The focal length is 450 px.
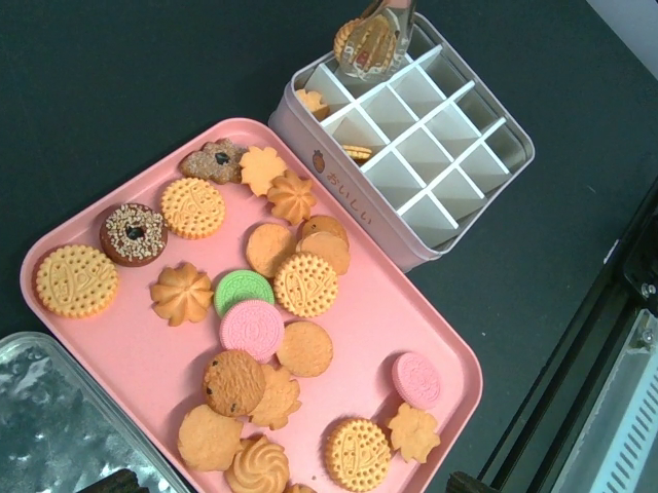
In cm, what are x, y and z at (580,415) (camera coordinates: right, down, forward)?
(22.5, 15.3, 41.8)

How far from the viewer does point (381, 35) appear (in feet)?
1.131

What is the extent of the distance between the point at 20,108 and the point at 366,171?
26.1 centimetres

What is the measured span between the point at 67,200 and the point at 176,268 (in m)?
0.088

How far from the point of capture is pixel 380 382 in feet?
1.141

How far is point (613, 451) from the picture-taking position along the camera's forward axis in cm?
42.1

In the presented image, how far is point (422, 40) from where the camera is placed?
433 millimetres

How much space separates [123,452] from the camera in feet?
0.858

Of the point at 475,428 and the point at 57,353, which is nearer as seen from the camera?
the point at 57,353

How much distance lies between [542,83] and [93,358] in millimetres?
569

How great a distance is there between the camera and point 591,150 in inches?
22.13

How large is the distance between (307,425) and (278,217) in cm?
15.7

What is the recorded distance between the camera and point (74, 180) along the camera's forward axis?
0.302m

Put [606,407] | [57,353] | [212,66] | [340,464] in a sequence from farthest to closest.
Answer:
[606,407]
[212,66]
[340,464]
[57,353]

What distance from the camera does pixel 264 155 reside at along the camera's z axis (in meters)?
0.349

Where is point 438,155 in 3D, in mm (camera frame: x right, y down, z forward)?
(93, -78, 391)

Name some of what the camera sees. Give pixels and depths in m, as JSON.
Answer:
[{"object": "pink tray", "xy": [368, 319], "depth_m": 0.360}, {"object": "round golden cookie", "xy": [359, 46], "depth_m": 0.354}, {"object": "white gridded tin", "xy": [357, 205], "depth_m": 0.360}]

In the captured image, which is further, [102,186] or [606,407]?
[606,407]
